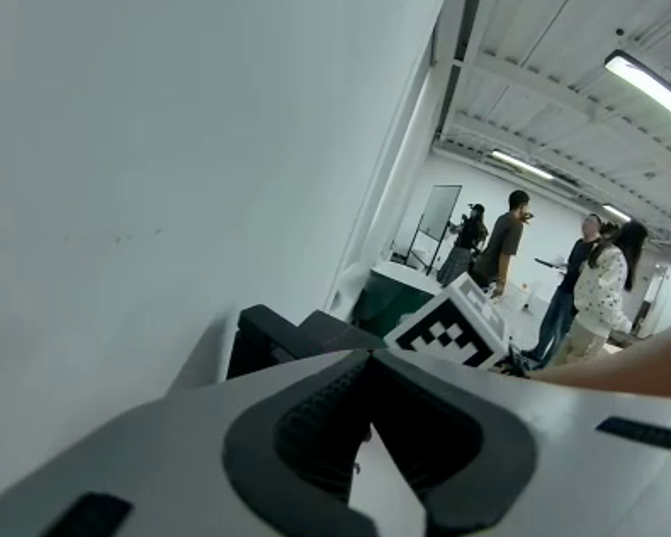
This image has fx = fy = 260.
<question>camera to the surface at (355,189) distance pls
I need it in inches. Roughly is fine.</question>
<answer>The depth is 24 inches.</answer>
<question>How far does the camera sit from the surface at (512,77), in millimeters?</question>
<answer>1808 millimeters.</answer>
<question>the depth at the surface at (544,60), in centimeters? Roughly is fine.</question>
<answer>It's roughly 148 centimeters from the lens.</answer>
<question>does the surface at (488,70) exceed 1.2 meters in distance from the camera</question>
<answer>Yes.</answer>
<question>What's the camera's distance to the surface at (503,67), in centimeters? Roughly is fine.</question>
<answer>About 180 centimeters from the camera.</answer>
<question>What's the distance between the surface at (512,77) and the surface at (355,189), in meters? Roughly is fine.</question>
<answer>Close to 2.75 meters.</answer>
